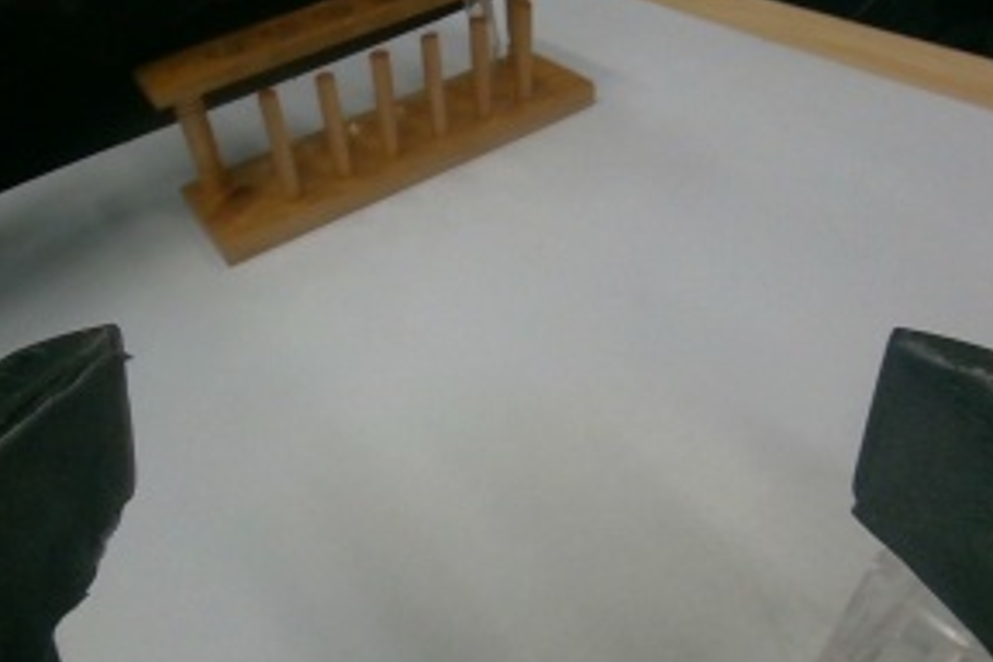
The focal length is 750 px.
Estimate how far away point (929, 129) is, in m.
0.390
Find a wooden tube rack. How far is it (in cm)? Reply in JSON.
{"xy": [263, 201], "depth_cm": 39.2}
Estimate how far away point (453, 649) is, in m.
0.225
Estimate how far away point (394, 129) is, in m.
0.397
